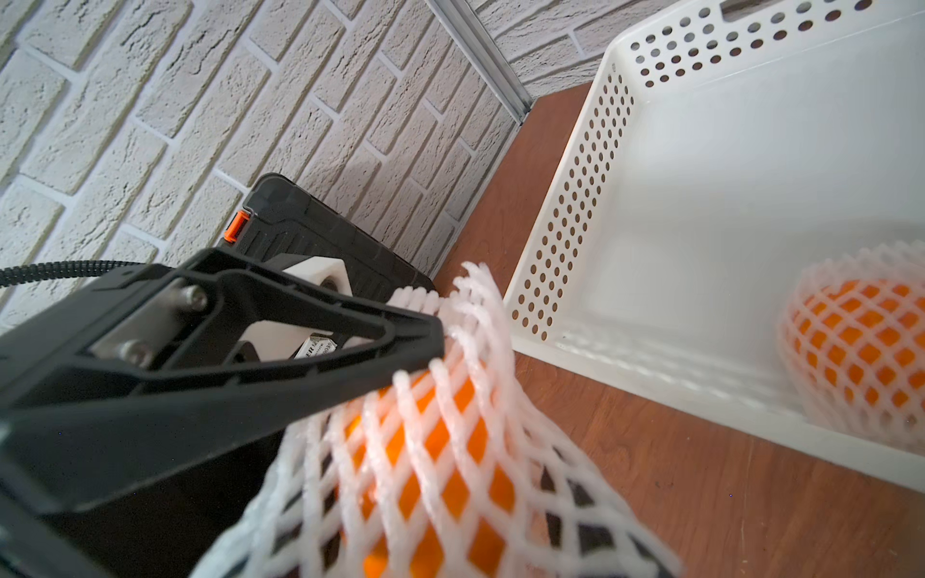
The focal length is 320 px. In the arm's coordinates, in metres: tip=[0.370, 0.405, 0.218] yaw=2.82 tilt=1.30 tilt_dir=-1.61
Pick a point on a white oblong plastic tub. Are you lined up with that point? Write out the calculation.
White oblong plastic tub: pixel (733, 173)
Where the gripper would land, going straight down: (448, 468)
Gap right in the picture ~ 0.140 m
Gap up in the picture ~ 0.222 m
Picture right, in the arm's axes = (cos(yaw), sin(yaw)) = (cos(2.82), sin(2.82)) = (-0.949, 0.316)
Picture up, in the arm's axes = (-sin(yaw), cos(yaw)) = (-0.316, -0.949)
Move = gap right * picture right + gap up * picture up = 0.140 * (-0.949, 0.316) + 0.222 * (-0.316, -0.949) = (-0.203, -0.166) m
Goal = tip + move = (0.370, 0.405) + (-0.203, -0.166) = (0.167, 0.239) m
Length of the move = sqrt((-0.203)**2 + (-0.166)**2) = 0.262 m
Lined up (within 0.02 m)? 0.262 >= 0.02, so no
